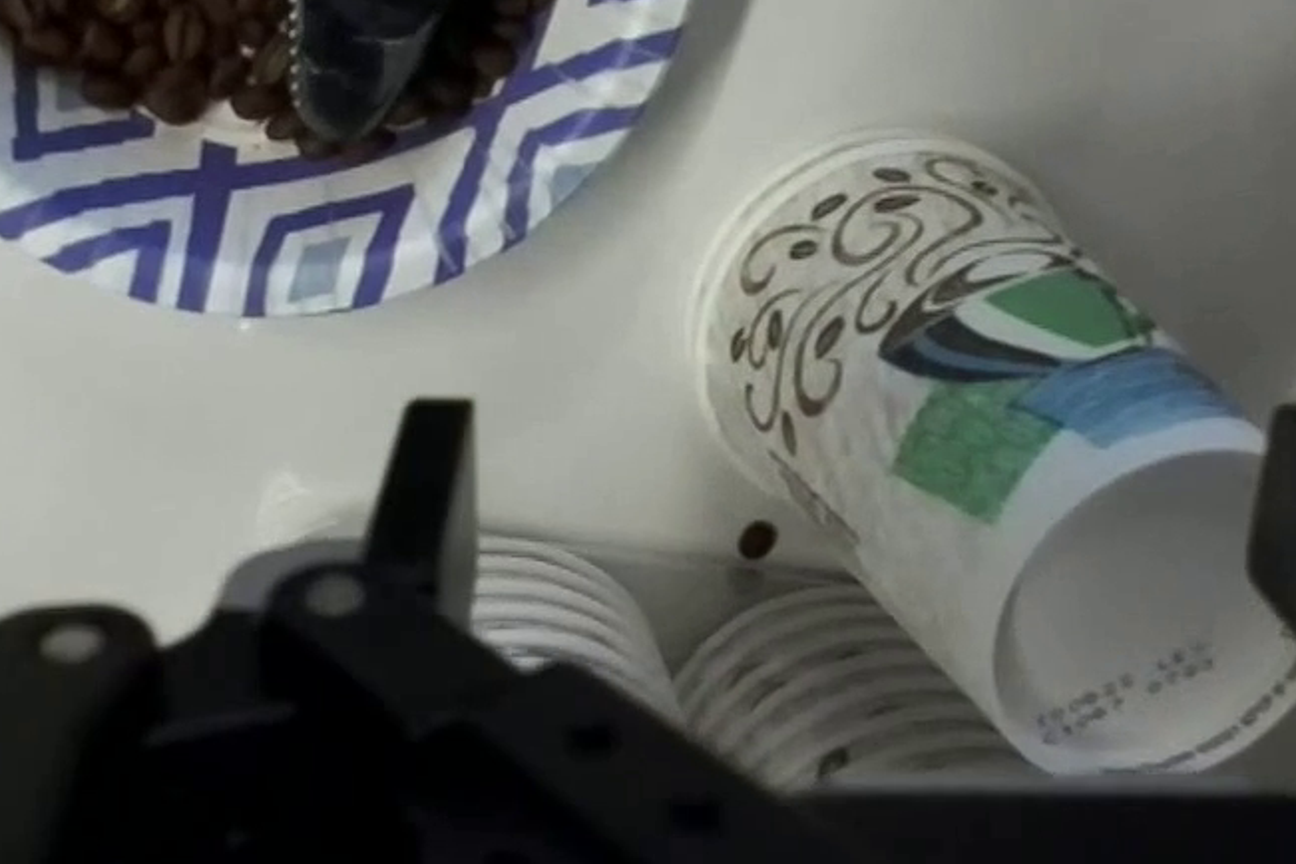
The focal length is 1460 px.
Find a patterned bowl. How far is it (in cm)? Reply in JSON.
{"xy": [182, 214], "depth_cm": 26.4}
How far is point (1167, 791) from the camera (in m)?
0.10
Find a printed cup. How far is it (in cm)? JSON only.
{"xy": [950, 397], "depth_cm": 23.5}
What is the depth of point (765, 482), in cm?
32.0
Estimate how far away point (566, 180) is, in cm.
26.4
